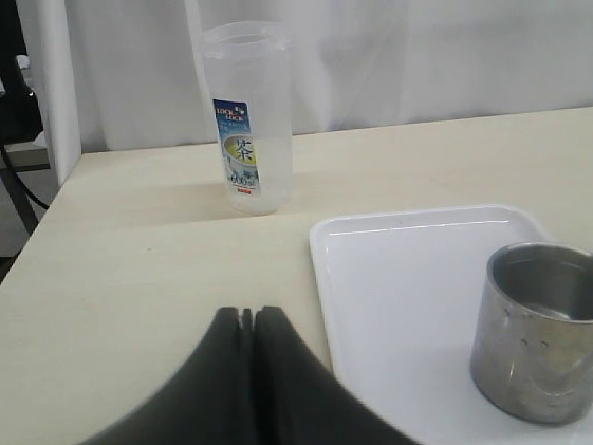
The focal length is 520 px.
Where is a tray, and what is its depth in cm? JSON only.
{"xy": [401, 275], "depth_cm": 42.0}
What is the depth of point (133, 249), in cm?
49.0
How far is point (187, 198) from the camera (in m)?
0.564
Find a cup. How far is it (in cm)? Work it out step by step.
Location: (535, 349)
Endpoints: (533, 243), (533, 421)
Size in the image = 421 - 243 = 178 px
Physical size ≈ 10.3 cm
Depth = focal length · physical size / size in the image = 520 · 10.3 / 178 = 30.1 cm
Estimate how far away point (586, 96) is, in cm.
66.6
